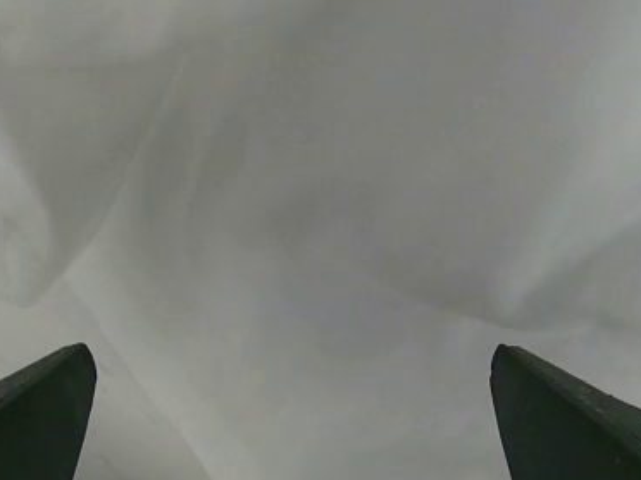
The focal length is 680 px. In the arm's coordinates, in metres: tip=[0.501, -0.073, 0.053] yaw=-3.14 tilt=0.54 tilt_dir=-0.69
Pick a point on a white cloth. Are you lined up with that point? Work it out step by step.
White cloth: pixel (314, 131)
Spot straight below the gripper: (349, 282)
Offset right in the picture ≈ -0.010 m
Offset up in the picture ≈ 0.040 m
Picture right, in the arm's axes = (cos(yaw), sin(yaw)) = (cos(-3.14), sin(-3.14)) = (-1.000, -0.002)
Picture up, in the arm's axes = (-sin(yaw), cos(yaw)) = (0.002, -1.000)
Move = offset right × picture right + offset up × picture up = -0.010 × (-1.000, -0.002) + 0.040 × (0.002, -1.000) = (0.010, -0.040) m
New position = tip + move = (0.501, -0.073) + (0.010, -0.040) = (0.511, -0.113) m
Distance to move = √(0.010² + (-0.040)²) = 0.041 m
Lined up (within 0.02 m)? 0.041 ≥ 0.02, so no
